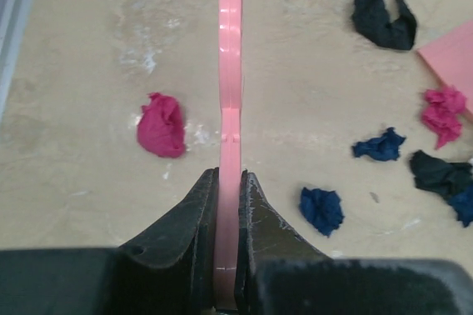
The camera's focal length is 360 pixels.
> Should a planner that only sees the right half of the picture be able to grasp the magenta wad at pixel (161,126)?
no
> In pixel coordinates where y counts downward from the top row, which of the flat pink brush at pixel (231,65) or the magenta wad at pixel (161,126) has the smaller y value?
the flat pink brush
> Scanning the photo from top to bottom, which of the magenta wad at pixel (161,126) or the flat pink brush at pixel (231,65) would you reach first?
the flat pink brush
